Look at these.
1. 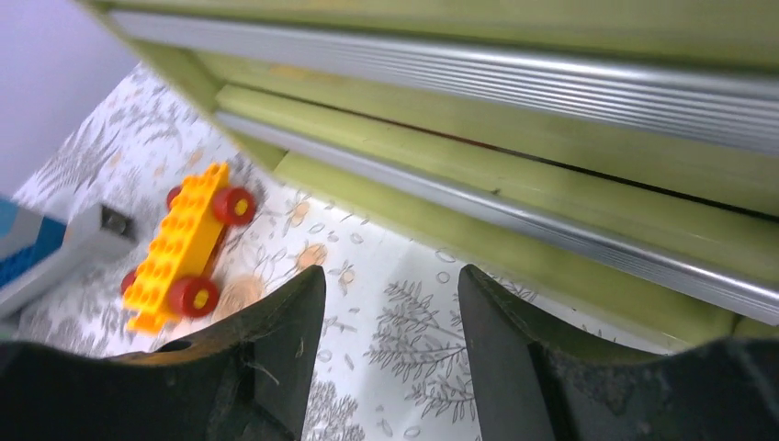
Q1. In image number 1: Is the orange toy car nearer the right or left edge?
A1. left

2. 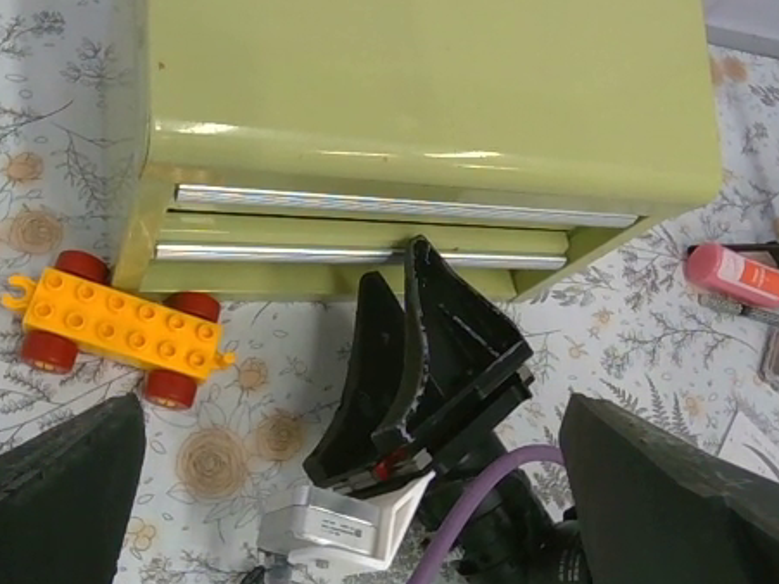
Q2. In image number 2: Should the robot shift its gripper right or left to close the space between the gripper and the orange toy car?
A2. left

